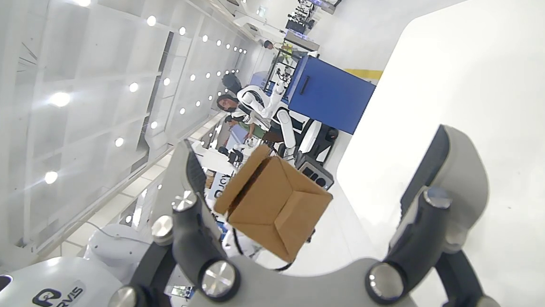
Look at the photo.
- Compute the depth of the white counter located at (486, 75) in camera coordinates.
- 0.403 m
- How broad is the carton?
- 0.104 m
- Tell me how far into the scene the carton sits, measured from the camera.
- 0.242 m
- Measure the straight-line distance from the white counter to the carton located at (278, 208).
- 0.426 m
